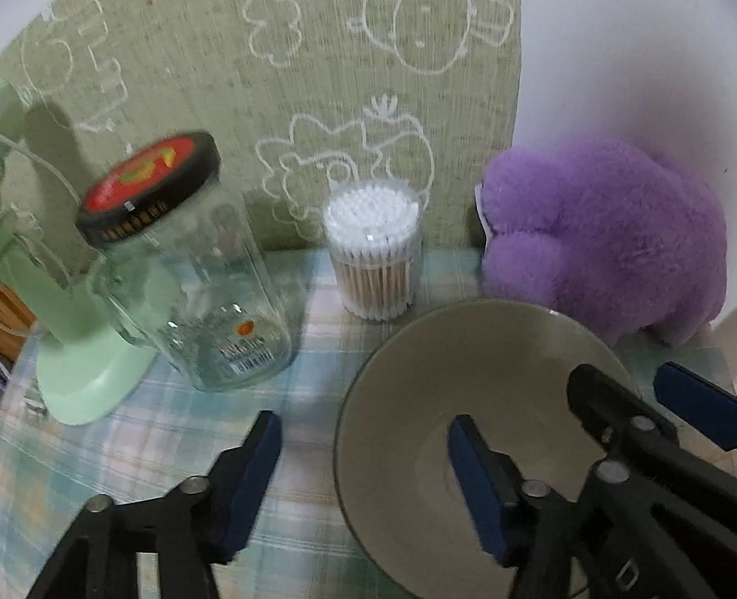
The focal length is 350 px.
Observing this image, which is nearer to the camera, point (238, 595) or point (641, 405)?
point (641, 405)

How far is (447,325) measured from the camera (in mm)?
142

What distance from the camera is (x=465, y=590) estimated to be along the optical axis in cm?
7.7

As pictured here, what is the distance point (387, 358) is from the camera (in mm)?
132

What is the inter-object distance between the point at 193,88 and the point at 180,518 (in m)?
0.24

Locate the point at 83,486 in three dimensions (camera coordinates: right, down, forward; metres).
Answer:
(-0.204, 0.128, 0.156)

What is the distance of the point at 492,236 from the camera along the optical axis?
20.6 centimetres

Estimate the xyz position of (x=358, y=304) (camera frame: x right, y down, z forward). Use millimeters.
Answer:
(-7, 3, 218)

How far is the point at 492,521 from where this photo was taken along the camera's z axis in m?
0.07

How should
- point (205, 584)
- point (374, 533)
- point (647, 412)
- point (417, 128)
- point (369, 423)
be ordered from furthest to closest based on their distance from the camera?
1. point (417, 128)
2. point (369, 423)
3. point (374, 533)
4. point (647, 412)
5. point (205, 584)

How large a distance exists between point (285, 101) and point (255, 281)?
4.84 inches

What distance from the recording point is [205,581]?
0.04m

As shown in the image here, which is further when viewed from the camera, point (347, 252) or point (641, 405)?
point (347, 252)

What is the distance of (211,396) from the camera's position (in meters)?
0.20

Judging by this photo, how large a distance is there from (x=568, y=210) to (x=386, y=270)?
115 mm

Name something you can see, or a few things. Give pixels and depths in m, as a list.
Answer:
- bowl [472,386]: 0.145 m
- tablecloth [179,442]: 0.180 m

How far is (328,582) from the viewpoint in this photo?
0.13m

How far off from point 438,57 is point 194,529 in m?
0.24
